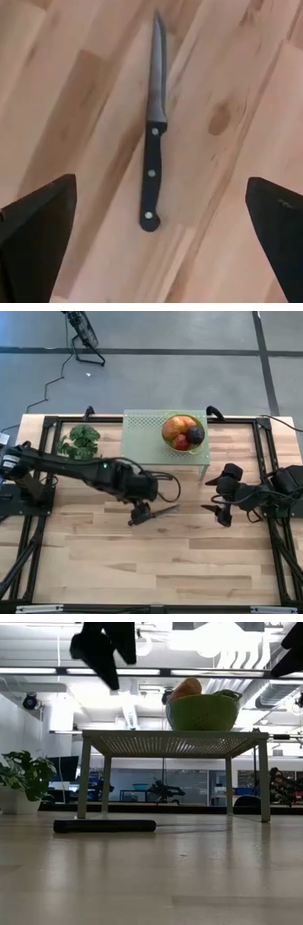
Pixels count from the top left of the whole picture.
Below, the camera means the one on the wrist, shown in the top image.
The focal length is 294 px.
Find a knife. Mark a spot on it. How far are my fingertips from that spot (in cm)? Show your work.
Where the fingertips would meet: pixel (162, 194), depth: about 11.0 cm
Knife: pixel (152, 154), depth: about 27.7 cm
Ahead = object depth - fingertip depth = 27.7 - 11.0 = 16.7 cm
Right of the fingertips: about 0.6 cm
Down from the fingertips: about -0.8 cm
Distance = sqrt(ahead^2 + right^2 + down^2) = sqrt(16.7^2 + 0.6^2 + (-0.8)^2) = 16.7 cm
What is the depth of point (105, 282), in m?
0.29
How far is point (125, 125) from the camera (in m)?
0.28
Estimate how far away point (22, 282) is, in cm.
6.8
